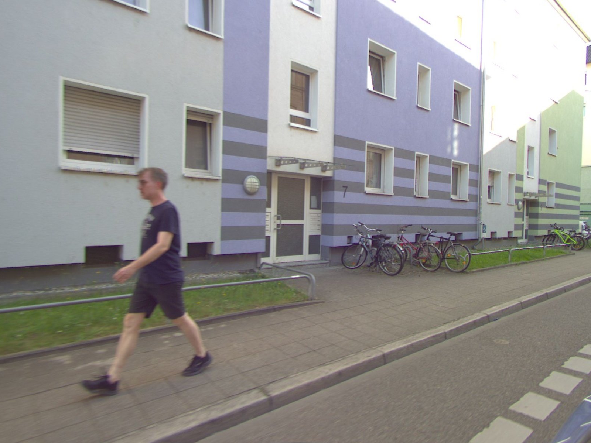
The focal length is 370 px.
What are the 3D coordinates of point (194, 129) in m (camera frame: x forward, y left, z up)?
(7.53, 2.07, 1.83)

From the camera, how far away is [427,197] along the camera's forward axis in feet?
39.3

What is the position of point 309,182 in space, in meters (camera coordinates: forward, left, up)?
(9.43, -0.36, 0.98)

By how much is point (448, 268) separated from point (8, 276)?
9.10 meters

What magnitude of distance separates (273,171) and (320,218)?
73.9 inches

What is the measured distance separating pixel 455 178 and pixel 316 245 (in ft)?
24.3

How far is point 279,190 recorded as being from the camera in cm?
885

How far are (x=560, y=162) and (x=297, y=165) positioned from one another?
1823 centimetres

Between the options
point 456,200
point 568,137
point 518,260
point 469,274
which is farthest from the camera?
point 568,137

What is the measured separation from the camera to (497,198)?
15.7 metres

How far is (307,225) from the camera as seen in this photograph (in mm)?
9412

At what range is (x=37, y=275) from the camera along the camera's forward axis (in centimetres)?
573

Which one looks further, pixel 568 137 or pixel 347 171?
pixel 568 137

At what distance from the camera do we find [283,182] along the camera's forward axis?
896 centimetres

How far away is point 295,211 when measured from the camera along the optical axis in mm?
9133

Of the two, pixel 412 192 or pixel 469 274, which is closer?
pixel 469 274

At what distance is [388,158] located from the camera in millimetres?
11014

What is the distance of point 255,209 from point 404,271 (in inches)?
151

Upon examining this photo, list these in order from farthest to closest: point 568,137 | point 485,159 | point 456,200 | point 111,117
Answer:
point 568,137
point 485,159
point 456,200
point 111,117

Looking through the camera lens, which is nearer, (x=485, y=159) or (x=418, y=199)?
(x=418, y=199)

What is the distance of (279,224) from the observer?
351 inches

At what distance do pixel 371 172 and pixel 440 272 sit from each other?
356 centimetres

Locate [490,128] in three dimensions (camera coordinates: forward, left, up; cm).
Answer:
(1456, -784, 358)
